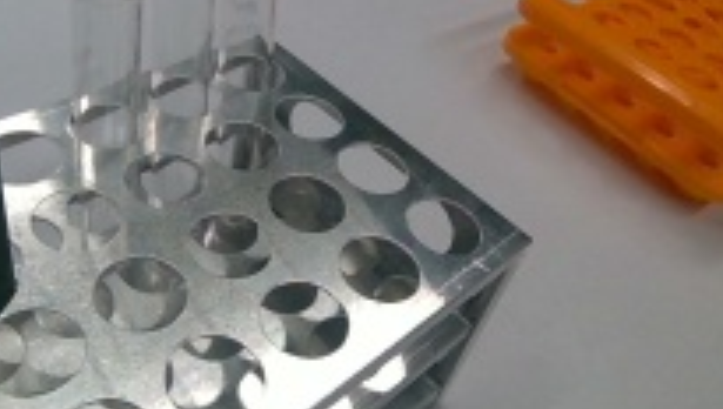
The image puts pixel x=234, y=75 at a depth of two hundred nine millimetres.
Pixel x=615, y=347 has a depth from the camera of two hundred seventy-six millimetres.
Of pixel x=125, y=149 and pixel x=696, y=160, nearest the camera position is pixel x=125, y=149.
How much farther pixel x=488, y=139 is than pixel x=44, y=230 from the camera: one hundred eighty-six millimetres.
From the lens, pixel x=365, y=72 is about three hundred fifty-six millimetres away.
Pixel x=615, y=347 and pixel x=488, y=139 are one hundred seven millimetres apart.
